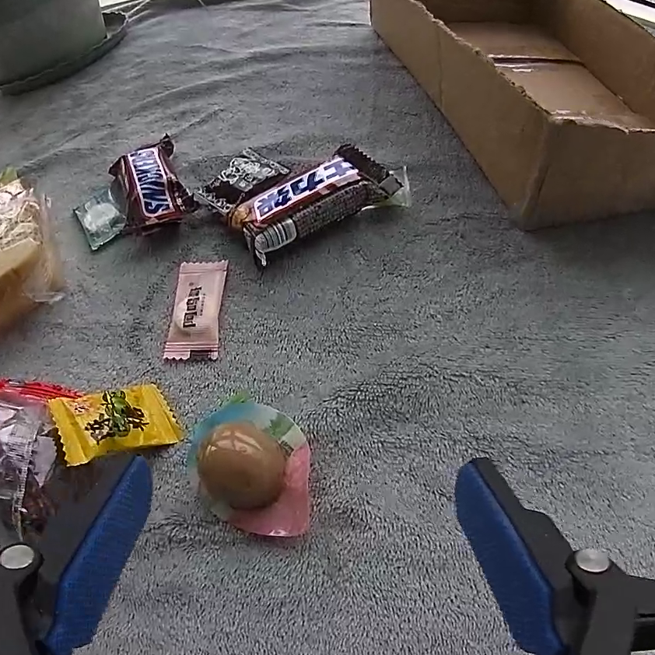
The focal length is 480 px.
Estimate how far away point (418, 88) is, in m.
0.274
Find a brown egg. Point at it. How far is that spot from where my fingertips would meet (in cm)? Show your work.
Where the fingertips would meet: pixel (303, 467), depth ≈ 12.9 cm
Brown egg: pixel (242, 463), depth ≈ 13.9 cm
Ahead = object depth - fingertip depth = 13.9 - 12.9 = 1.0 cm
Right of the fingertips ≈ -1.8 cm
Down from the fingertips ≈ 0.2 cm
Total distance = √(ahead² + right² + down²) = √(1.0² + (-1.8)² + 0.2²) = 2.1 cm
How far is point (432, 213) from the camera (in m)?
0.212
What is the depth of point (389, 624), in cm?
12.7
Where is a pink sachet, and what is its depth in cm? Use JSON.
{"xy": [199, 288], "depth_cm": 19.9}
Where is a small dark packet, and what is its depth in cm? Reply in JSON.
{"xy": [147, 189], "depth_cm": 21.7}
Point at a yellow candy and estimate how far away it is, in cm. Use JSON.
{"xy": [134, 418], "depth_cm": 16.3}
